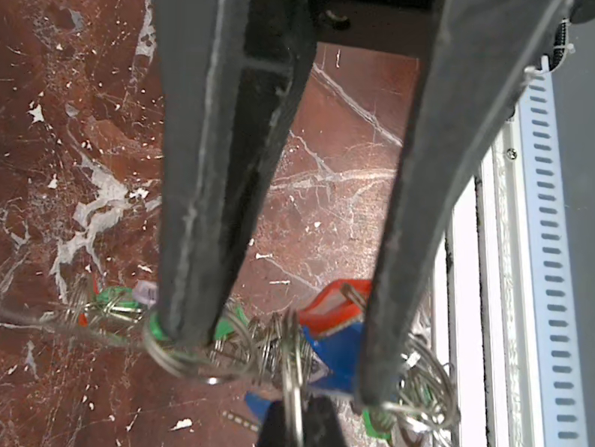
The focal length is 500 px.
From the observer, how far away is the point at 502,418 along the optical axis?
1.341ft

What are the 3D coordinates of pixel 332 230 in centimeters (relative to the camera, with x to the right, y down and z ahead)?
(2.7, 0.2, 40.0)

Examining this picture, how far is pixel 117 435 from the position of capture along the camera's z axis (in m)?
0.35

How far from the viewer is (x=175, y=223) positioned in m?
0.08

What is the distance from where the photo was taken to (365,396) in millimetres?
81

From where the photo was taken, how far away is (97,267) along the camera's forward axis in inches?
14.04

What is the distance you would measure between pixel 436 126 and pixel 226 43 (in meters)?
0.03

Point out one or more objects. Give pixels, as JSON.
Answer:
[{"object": "split ring", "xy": [294, 394]}]

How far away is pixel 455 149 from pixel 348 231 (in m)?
0.34

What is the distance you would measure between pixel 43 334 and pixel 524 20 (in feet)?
1.16

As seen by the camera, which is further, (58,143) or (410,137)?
(58,143)

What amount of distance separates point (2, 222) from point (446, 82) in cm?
35.4

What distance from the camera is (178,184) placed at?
3.11 inches

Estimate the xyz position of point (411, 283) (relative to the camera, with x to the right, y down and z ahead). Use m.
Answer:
(0.016, 0.007, 0.074)

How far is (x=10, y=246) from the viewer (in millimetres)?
345

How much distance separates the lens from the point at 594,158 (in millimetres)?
469

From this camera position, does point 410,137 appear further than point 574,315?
No

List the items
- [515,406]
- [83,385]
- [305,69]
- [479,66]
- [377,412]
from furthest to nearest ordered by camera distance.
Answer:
[515,406] > [83,385] > [305,69] > [377,412] > [479,66]
